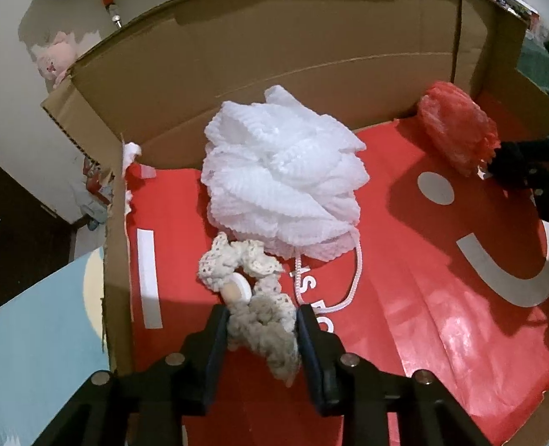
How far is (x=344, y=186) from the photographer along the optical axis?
0.417 ft

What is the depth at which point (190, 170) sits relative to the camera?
0.17 metres

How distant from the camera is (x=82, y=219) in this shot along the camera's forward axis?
1230 millimetres

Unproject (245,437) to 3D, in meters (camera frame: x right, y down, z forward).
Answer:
(-0.013, 0.103, 0.091)

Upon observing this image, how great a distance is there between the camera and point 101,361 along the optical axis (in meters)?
0.14

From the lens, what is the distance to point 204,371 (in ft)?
0.21

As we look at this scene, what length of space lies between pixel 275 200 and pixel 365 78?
0.409 ft

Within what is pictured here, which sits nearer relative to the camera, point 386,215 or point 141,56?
point 141,56

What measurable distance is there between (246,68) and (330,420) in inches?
7.72

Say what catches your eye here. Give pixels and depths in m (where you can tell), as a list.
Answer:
- light blue mat [44, 342]
- white mesh bath pouf [282, 175]
- beige lace scrunchie [261, 325]
- red pouf [455, 125]: 0.143 m
- cardboard box [303, 41]: 0.127 m
- pink plush [55, 60]

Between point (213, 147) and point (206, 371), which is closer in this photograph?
point (206, 371)

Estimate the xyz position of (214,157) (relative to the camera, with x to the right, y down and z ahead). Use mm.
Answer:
(-30, -34, 126)

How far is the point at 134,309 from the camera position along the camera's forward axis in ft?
0.33

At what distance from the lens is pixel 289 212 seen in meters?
0.12

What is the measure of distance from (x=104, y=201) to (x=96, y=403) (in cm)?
133.4

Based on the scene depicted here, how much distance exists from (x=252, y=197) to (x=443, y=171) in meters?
0.15

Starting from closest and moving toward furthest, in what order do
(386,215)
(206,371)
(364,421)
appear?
(364,421)
(206,371)
(386,215)

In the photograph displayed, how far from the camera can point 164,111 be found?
0.449ft
